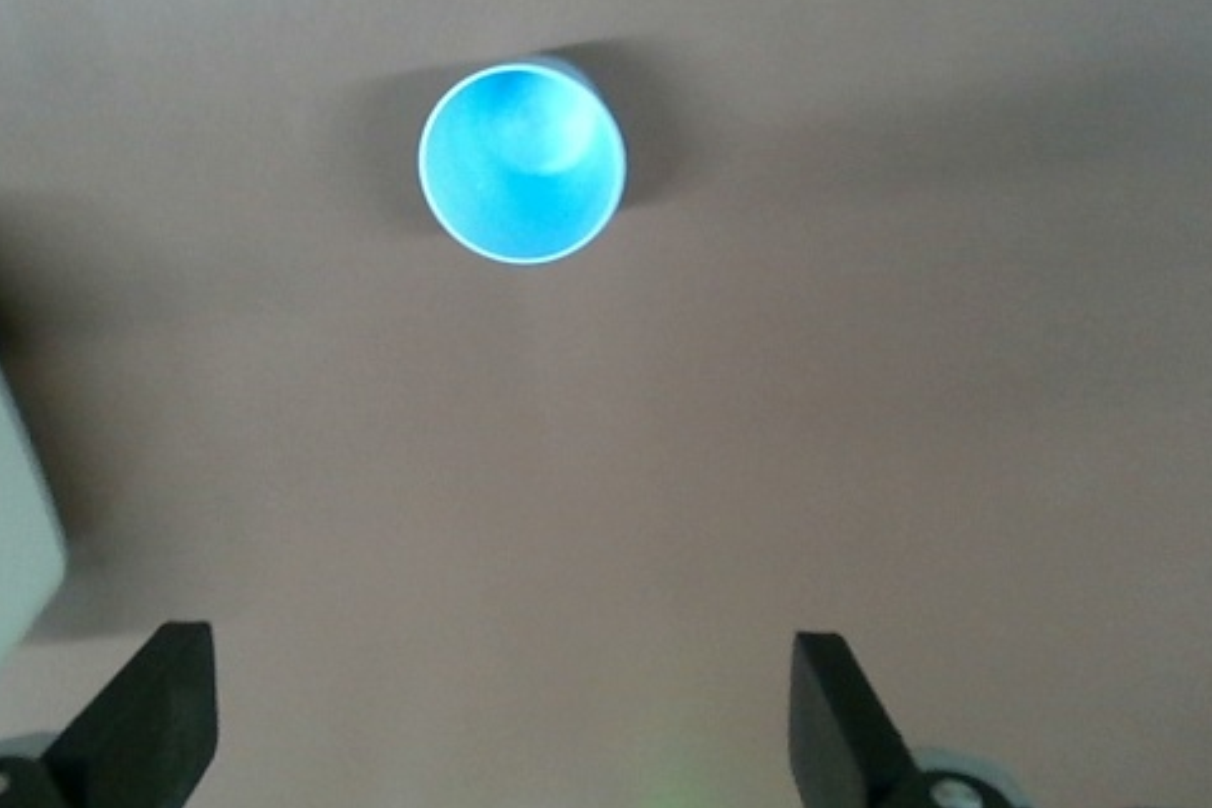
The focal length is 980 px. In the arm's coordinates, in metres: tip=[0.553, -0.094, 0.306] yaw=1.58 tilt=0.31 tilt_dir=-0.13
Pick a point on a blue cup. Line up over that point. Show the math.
Blue cup: at (521, 150)
Where the gripper would land: (565, 231)
Error right in the image: about -0.022 m
Error up in the image: about 0.018 m
Image right, in the arm's axes = (cos(yaw), sin(yaw)) = (cos(1.58), sin(1.58)) = (-0.009, 1.000)
Image up, in the arm's axes = (-sin(yaw), cos(yaw)) = (-1.000, -0.009)
Move = error right * image right + error up * image up = -0.022 * (-0.009, 1.000) + 0.018 * (-1.000, -0.009) = (-0.018, -0.022) m
Target = tip + move = (0.553, -0.094) + (-0.018, -0.022) = (0.535, -0.116) m
Length of the move = sqrt((-0.018)^2 + (-0.022)^2) = 0.028 m
Lined up already (within 0.02 m)? 0.028 >= 0.02, so no
